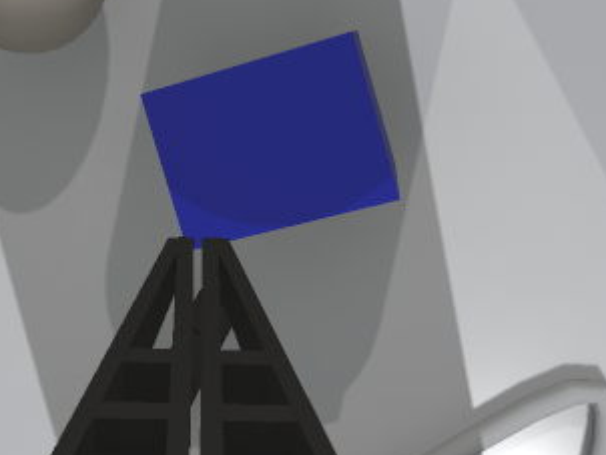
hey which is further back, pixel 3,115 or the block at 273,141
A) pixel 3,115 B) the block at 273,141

A)

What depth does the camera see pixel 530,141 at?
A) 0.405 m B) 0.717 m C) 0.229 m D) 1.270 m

C)

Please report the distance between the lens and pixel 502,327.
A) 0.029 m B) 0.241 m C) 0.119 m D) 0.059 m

B)

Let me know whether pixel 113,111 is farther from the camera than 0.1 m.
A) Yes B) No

A)

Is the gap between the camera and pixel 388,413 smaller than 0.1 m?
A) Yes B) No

B)

